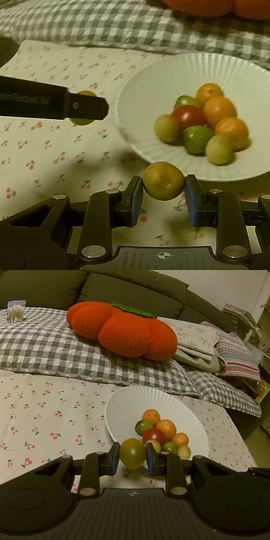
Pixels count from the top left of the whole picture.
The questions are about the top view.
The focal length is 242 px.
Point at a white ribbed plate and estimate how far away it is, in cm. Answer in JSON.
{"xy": [268, 93], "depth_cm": 28.6}
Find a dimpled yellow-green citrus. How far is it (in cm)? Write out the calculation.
Position in the image: (163, 180)
Edge pixels: (163, 161), (163, 201)
Size in the image = 201 - 161 = 40 px
Real size: about 2.2 cm
Distance = focal length * real size / size in the image = 242 * 2.2 / 40 = 13.3 cm
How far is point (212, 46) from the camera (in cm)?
38.1
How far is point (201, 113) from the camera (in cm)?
25.4
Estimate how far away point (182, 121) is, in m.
0.250
